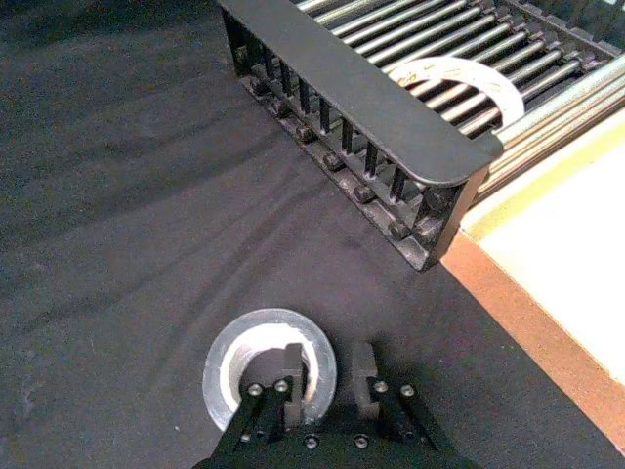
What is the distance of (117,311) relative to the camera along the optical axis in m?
0.214

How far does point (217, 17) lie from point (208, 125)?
5.89 inches

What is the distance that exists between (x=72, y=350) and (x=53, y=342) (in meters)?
0.013

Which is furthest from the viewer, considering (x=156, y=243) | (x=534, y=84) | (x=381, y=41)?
(x=381, y=41)

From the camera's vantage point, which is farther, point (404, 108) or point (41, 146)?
point (41, 146)

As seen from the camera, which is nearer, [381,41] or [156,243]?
[156,243]

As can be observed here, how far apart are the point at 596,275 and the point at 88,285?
286 millimetres

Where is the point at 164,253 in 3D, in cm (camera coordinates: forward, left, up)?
(23.2, 9.1, -0.8)

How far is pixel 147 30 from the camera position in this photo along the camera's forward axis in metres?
0.359

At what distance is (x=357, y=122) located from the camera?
0.515 ft

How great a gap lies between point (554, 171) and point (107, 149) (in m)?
0.293

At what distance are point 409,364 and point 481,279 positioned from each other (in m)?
0.056

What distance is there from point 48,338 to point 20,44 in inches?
12.26

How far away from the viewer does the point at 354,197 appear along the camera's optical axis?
9.38 inches

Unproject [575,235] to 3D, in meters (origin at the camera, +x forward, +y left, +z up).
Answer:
(0.220, -0.151, 0.003)

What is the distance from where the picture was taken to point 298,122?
0.271m

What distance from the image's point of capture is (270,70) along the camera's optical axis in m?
0.278

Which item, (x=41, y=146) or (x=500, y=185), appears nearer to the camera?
(x=500, y=185)

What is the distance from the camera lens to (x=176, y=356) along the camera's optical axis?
19.9 centimetres

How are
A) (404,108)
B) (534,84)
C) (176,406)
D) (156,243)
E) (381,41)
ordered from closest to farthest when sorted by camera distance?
(404,108)
(176,406)
(156,243)
(534,84)
(381,41)

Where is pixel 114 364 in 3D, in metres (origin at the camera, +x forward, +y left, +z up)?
(0.198, 0.104, -0.065)

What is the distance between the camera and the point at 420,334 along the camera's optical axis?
0.647 ft

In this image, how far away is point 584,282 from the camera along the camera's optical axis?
206mm
